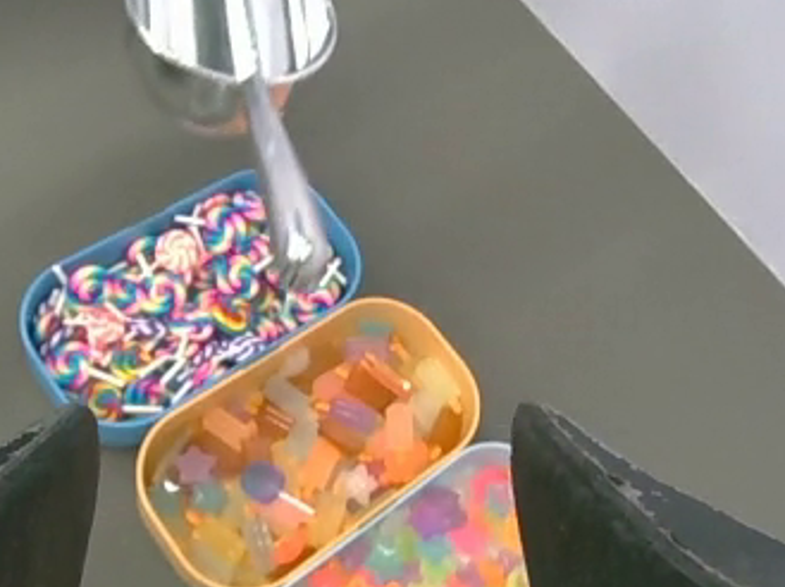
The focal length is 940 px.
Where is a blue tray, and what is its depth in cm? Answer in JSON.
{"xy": [122, 435], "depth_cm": 48.5}
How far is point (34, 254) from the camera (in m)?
0.541
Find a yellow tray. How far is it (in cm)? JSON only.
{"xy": [418, 335], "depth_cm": 53.8}
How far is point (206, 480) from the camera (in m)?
0.488
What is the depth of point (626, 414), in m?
0.582
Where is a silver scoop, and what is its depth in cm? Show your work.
Position in the image: (227, 5)
Opposite edges: (151, 87), (332, 45)
Size in the image = √((332 − 151)² + (87 − 45)²) = 186 px
True size ≈ 5.3 cm
Distance = focal length × true size / size in the image = 940 × 5.3 / 186 = 26.8 cm
